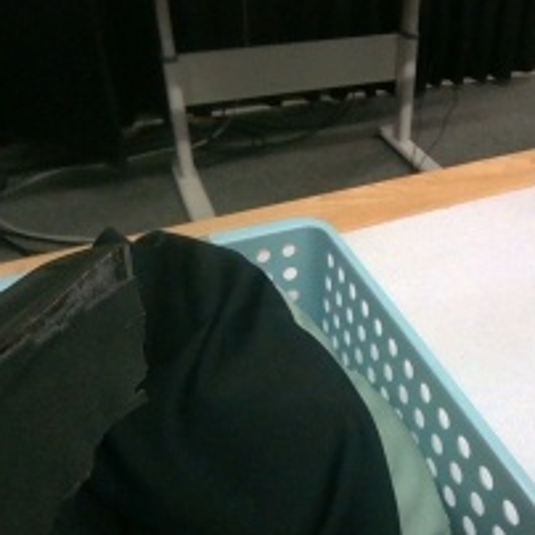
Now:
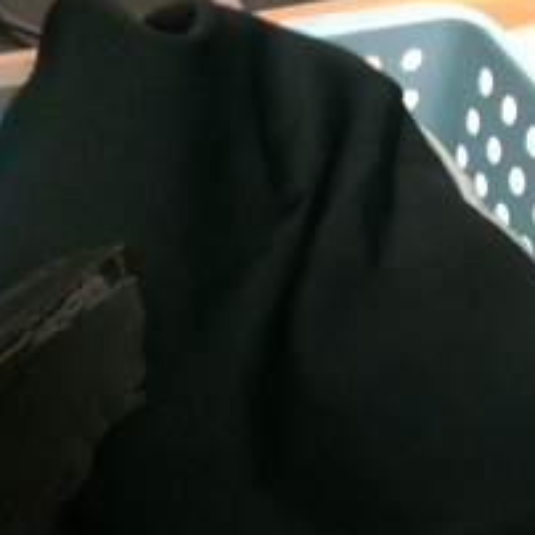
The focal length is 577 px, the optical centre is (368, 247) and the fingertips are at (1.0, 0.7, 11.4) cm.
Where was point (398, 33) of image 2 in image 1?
[276, 236]
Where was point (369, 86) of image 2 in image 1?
[244, 269]
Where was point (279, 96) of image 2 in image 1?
[198, 274]
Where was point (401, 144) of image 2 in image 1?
[262, 297]
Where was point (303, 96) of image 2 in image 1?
[210, 273]
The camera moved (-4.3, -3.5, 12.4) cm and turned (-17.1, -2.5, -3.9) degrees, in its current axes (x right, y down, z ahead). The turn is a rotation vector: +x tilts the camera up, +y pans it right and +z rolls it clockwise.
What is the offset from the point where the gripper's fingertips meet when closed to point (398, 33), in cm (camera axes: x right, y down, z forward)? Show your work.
Match in image 1: (276, 236)
Lens distortion: small
With the camera's turn undone = (276, 236) rotated by (17.1, 2.5, 3.9) degrees = (305, 52)
Parallax in x = 305 - 398 = -93 px
Pixels from centre = 305 - 368 = -63 px
Depth = (focal length * move right - pixels from centre * move ahead) / parallax = (577 * (-4.3) - (-63) * 12.4) / (-93) = (-2481.1 - (-781.2)) / (-93) = -1699.9 / (-93) = 18.3 cm
Right of the camera = (x - centre x) * depth / focal length = (398 - 368) * 18.3 / 577 = 1.0 cm
Down from the camera = (y - centre y) * depth / focal length = (33 - 247) * 18.3 / 577 = -6.8 cm
Offset = (right, down, depth) - fingertips = (1.0, -6.8, 18.3) - (1.0, 0.7, 11.4) = (0.0, -7.5, 6.9) cm
Between the fingers? no
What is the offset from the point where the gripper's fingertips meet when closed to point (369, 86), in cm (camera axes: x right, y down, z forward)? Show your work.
Match in image 1: (244, 269)
Lens distortion: small
With the camera's turn undone = (244, 269) rotated by (17.1, 2.5, 3.9) degrees = (271, 86)
Parallax in x = 271 - 369 = -98 px
Pixels from centre = 271 - 368 = -97 px
Depth = (focal length * move right - pixels from centre * move ahead) / parallax = (577 * (-4.3) - (-97) * 12.4) / (-98) = (-2481.1 - (-1202.8)) / (-98) = -1278.3 / (-98) = 13.0 cm
Right of the camera = (x - centre x) * depth / focal length = (369 - 368) * 13.0 / 577 = 0.0 cm
Down from the camera = (y - centre y) * depth / focal length = (86 - 247) * 13.0 / 577 = -3.6 cm
Offset = (right, down, depth) - fingertips = (0.0, -3.6, 13.0) - (1.0, 0.7, 11.4) = (-1.0, -4.3, 1.6) cm
Between the fingers? no
